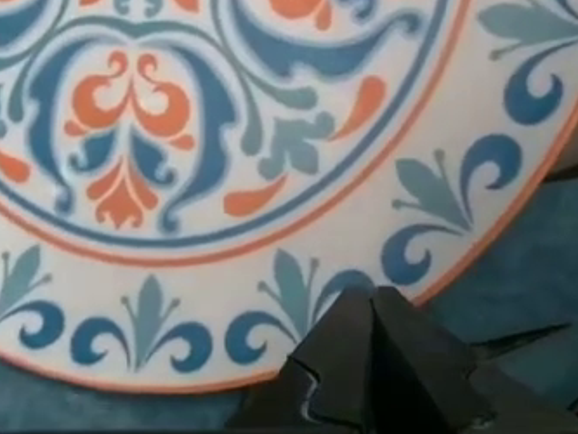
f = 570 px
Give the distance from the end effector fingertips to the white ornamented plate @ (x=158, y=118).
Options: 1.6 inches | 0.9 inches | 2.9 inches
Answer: 2.9 inches
